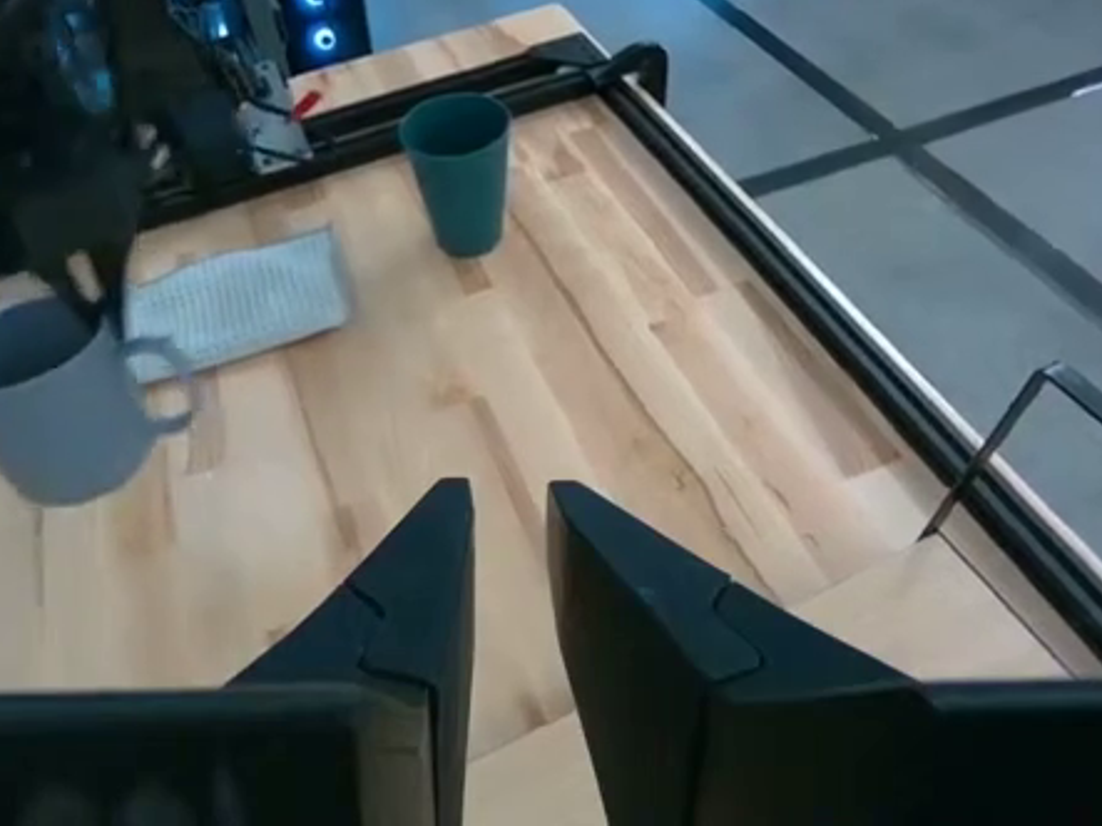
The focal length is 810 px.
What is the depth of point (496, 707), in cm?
43.0
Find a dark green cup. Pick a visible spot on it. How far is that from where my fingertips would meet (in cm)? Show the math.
Where the fingertips would meet: pixel (530, 512), depth: about 10.9 cm
Dark green cup: pixel (458, 125), depth: about 61.5 cm
Forward = object depth - fingertip depth = 61.5 - 10.9 = 50.6 cm
Right of the fingertips: about -0.5 cm
Down from the fingertips: about -20.7 cm
Straight-line distance = sqrt(forward^2 + right^2 + down^2) = sqrt(50.6^2 + (-0.5)^2 + (-20.7)^2) = 54.7 cm
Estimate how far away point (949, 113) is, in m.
2.04
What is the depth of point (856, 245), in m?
1.79
